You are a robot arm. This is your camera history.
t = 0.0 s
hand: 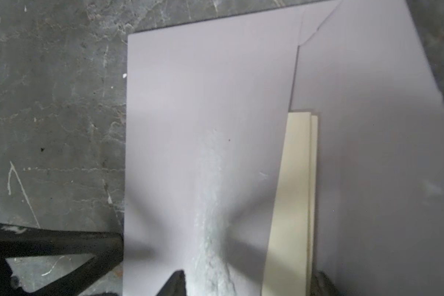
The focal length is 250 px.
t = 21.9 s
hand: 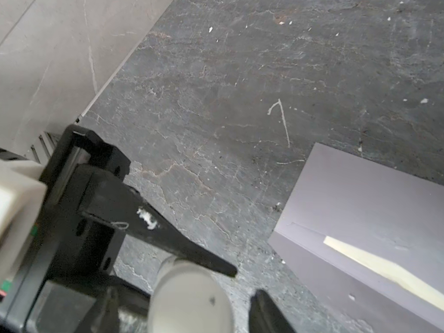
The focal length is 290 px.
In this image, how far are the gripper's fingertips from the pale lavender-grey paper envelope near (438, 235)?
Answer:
286 mm.
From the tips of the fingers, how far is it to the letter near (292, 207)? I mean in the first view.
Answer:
32 mm.
